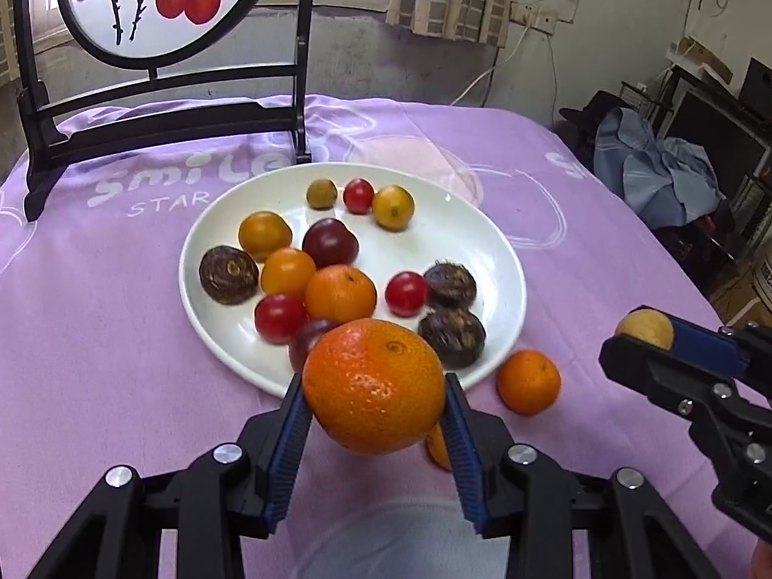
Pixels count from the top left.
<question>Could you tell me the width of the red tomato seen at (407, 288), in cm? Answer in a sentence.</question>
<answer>Edge to edge, the red tomato seen at (407, 288) spans 2.8cm.</answer>
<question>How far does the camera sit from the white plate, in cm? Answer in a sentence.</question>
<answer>The camera is separated from the white plate by 33.6cm.</answer>
